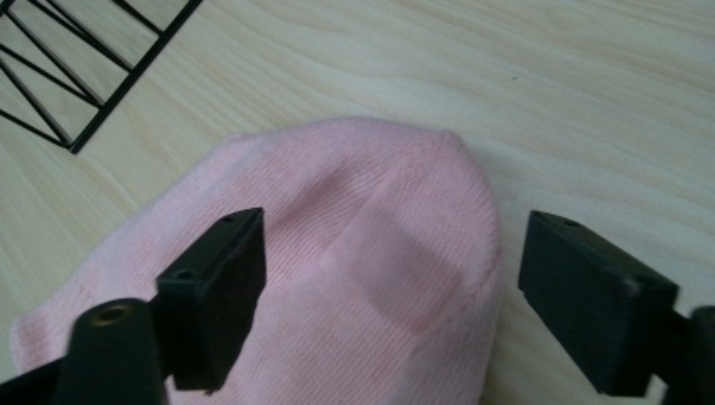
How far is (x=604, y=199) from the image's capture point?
141 mm

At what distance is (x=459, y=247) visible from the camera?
4.93 inches

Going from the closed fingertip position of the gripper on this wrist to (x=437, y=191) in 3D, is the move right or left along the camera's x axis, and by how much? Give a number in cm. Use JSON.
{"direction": "right", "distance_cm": 2.0}

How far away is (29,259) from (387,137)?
23.8 centimetres

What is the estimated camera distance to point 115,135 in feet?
0.758

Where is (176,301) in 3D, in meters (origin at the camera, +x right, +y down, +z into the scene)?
(-0.031, 0.017, 0.063)

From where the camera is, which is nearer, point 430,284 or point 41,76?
point 430,284

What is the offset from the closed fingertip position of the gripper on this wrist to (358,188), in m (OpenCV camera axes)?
(-0.008, -0.012, 0.029)

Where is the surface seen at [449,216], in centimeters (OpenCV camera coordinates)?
(3.2, 0.5, 12.9)

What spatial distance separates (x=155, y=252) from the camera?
155mm

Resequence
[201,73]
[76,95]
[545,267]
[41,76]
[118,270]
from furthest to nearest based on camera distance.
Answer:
[41,76], [76,95], [201,73], [118,270], [545,267]

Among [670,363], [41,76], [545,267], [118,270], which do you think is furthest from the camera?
[41,76]

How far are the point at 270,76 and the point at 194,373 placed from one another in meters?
0.174

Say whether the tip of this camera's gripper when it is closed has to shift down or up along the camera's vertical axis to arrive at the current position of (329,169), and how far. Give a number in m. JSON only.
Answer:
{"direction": "up", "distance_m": 0.019}

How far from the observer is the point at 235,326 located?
0.076 metres

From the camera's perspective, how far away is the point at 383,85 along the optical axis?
0.184m

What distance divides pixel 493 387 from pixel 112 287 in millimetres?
167

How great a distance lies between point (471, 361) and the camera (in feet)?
0.383

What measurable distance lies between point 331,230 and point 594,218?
0.102m

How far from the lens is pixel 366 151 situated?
5.48 inches

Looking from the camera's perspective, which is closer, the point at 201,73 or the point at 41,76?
the point at 201,73

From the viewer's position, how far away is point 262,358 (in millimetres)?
145

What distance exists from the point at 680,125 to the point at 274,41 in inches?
7.82

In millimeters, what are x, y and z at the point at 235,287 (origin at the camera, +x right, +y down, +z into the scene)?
(-25, 18, 76)

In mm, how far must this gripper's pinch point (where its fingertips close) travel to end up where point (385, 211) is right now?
25

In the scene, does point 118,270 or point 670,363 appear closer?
point 670,363

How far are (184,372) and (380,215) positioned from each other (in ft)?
0.282
